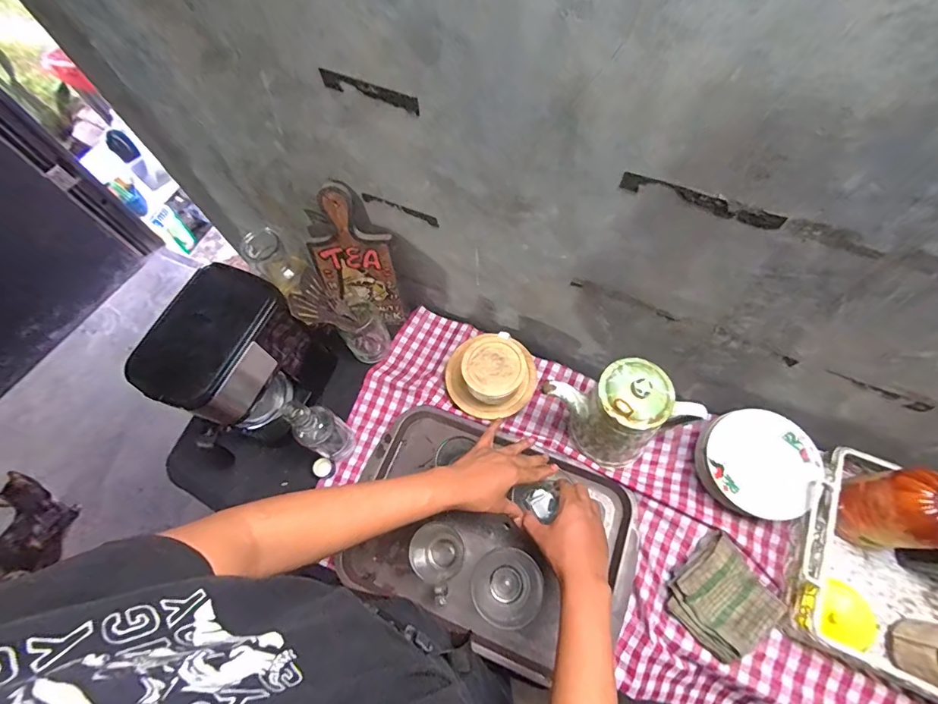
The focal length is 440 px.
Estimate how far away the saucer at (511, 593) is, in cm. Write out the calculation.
Opposite edges: (507, 547), (507, 629)
Actual span ≈ 12.1 cm
Span in pixels = 629 - 547 = 82 px
Depth = focal length × actual span / span in pixels = 440 × 12.1 / 82 = 64.9 cm
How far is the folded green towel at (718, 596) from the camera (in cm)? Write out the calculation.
Opposite edges: (686, 559), (765, 639)
Actual span ≈ 15.0 cm
Span in pixels = √((765 - 686)² + (639 - 559)²) = 112 px
Depth = focal length × actual span / span in pixels = 440 × 15.0 / 112 = 58.9 cm
